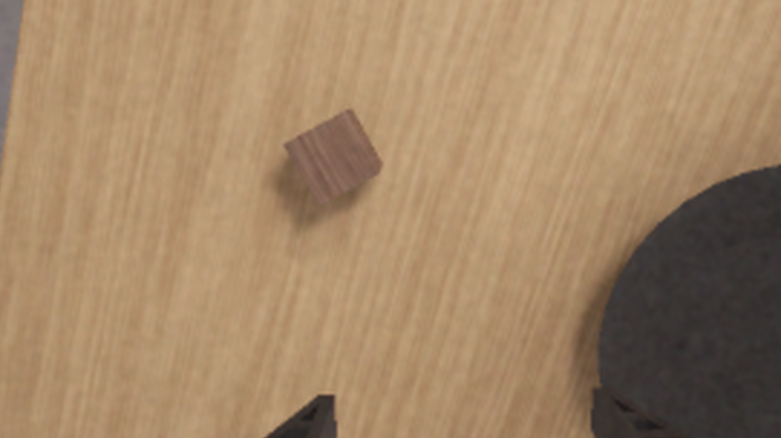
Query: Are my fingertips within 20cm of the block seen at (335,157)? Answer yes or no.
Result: yes
